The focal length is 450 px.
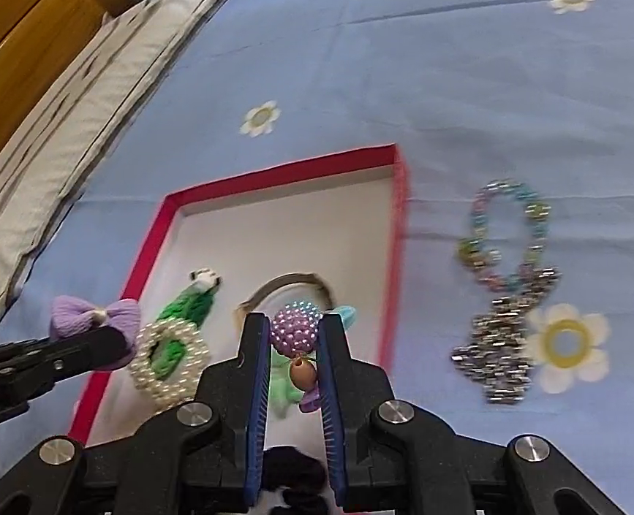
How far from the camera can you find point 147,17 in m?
0.657

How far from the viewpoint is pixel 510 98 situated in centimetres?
28.8

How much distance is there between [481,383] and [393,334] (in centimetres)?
5.7

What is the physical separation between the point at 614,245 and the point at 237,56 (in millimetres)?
489

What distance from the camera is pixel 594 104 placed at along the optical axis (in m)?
0.248

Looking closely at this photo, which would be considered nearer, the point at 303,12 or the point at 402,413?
the point at 402,413

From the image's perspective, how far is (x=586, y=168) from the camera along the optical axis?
233mm

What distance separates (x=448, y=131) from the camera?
0.991 ft

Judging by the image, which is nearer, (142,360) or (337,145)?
(142,360)

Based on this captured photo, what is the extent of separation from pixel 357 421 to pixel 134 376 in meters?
0.251

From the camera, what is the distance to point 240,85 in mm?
484

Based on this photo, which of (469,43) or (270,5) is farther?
(270,5)

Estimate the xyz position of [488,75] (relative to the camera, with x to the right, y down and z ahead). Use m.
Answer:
(0.134, -0.136, 0.308)

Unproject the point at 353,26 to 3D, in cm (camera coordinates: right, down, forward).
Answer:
(4.2, -24.3, 43.3)

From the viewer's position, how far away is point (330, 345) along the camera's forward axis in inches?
4.15

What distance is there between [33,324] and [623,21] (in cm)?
64.0

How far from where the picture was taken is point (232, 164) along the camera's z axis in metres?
0.409
